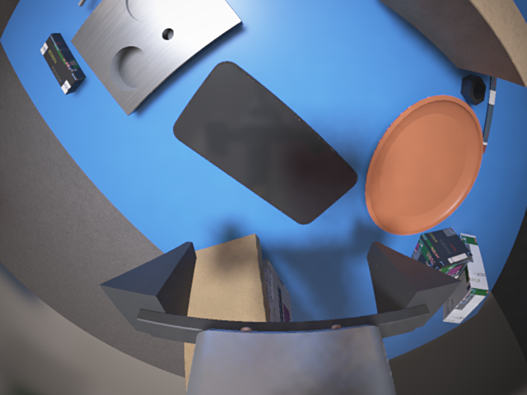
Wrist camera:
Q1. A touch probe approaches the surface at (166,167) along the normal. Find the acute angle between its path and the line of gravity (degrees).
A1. 0°.

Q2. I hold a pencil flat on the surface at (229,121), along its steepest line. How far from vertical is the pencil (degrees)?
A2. 90°.

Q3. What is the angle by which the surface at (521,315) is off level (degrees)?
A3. 90°.

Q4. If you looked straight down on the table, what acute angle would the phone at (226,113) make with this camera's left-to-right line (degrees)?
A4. 41°.

